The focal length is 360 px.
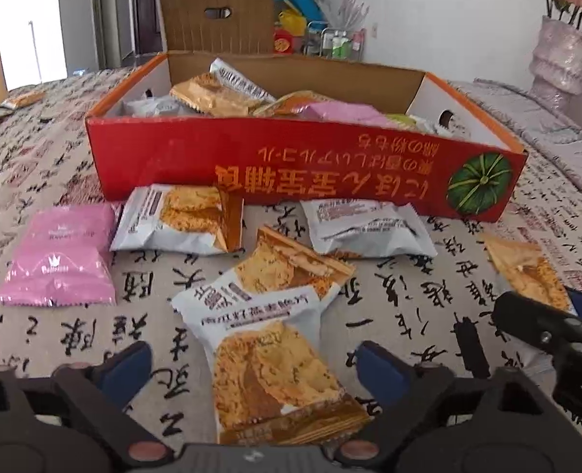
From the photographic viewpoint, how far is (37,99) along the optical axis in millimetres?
448

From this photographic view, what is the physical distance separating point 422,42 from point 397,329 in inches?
58.45

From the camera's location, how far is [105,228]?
0.197 meters

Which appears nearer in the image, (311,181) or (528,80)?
(311,181)

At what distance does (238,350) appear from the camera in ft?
0.441

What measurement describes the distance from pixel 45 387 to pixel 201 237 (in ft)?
0.449

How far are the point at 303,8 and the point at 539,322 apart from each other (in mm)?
2695

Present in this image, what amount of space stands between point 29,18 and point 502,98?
2808 millimetres

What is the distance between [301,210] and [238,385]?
0.502 feet

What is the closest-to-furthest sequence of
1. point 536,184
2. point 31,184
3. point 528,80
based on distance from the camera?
1. point 31,184
2. point 536,184
3. point 528,80

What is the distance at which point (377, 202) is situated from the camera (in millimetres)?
237

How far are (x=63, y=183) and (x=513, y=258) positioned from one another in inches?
12.96

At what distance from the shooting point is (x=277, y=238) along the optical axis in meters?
0.214

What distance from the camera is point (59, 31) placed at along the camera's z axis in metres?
1.874

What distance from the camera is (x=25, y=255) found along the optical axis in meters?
0.169

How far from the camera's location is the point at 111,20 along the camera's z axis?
114.43 inches

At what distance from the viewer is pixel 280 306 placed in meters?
0.157

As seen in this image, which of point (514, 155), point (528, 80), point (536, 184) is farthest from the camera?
point (528, 80)

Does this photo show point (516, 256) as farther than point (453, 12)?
No

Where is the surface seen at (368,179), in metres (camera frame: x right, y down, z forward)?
(0.053, -0.039, 0.244)

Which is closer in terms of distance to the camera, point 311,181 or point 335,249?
point 335,249

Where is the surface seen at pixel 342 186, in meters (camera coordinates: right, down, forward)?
(0.036, -0.034, 0.247)

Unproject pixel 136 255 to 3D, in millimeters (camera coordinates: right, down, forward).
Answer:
(-94, 11, 207)
